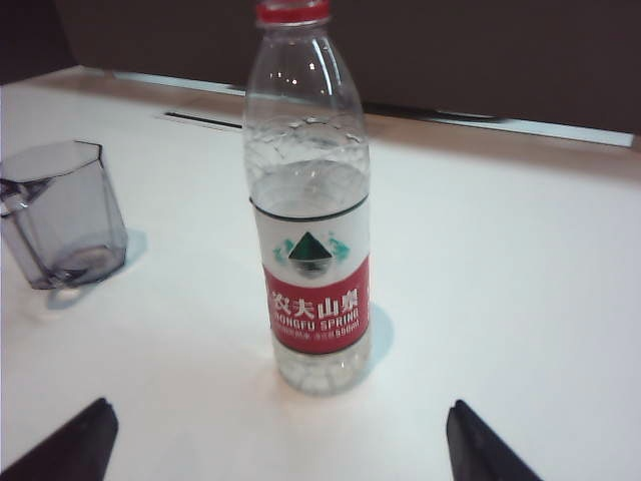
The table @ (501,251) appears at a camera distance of 408 mm.
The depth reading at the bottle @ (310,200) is 211 mm.
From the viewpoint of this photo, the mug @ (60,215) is 343 mm away.
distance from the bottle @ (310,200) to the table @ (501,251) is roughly 257 mm
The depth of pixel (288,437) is 262 mm.
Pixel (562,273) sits 378 mm from the camera.
